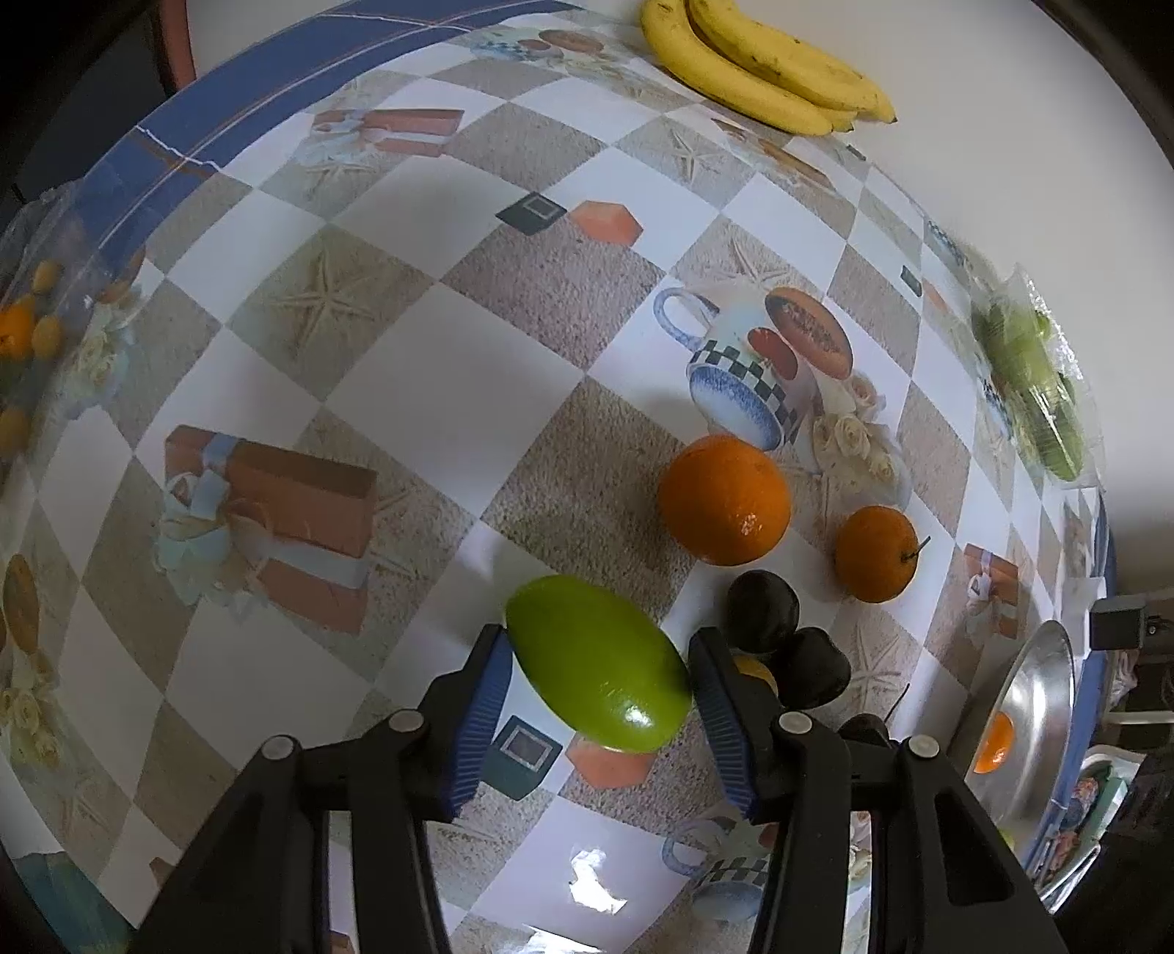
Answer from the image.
(1) Please work out how wide the green fruit seen at column 596, row 660 is.
Solution: Somewhere near 3.4 cm.
(2) Figure out whether the green fruit seen at column 596, row 660 or the glossy checkered oilcloth seen at column 417, row 319 is nearer the camera.
Solution: The green fruit, I think.
